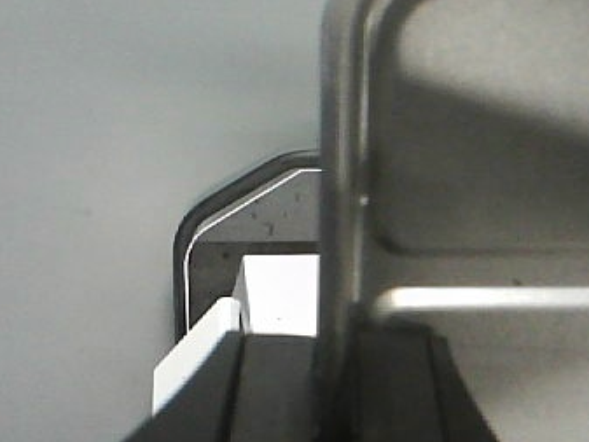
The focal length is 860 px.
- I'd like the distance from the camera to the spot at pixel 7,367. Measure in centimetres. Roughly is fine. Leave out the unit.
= 106
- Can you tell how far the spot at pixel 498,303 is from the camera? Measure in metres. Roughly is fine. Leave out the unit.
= 0.14
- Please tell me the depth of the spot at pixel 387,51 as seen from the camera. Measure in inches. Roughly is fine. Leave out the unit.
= 5
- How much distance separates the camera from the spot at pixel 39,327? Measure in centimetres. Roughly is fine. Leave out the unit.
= 106
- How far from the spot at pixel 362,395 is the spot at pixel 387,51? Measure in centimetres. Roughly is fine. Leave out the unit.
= 5
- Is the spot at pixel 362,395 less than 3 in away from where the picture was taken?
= No
